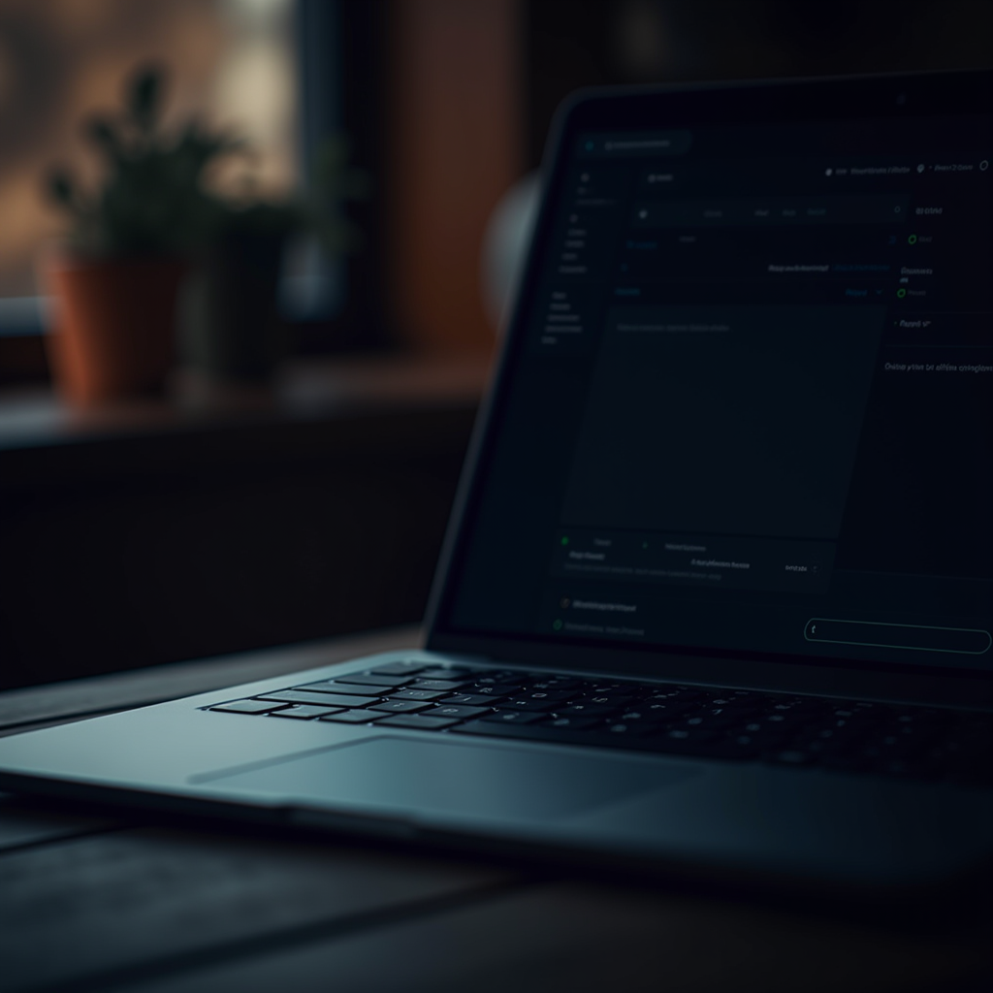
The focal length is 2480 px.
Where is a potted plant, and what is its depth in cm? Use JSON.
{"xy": [128, 248], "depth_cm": 158.5}
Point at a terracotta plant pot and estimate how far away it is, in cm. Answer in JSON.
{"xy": [112, 326], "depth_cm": 159.1}
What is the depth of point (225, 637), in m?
1.492
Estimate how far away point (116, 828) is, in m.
0.779
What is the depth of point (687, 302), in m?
0.913
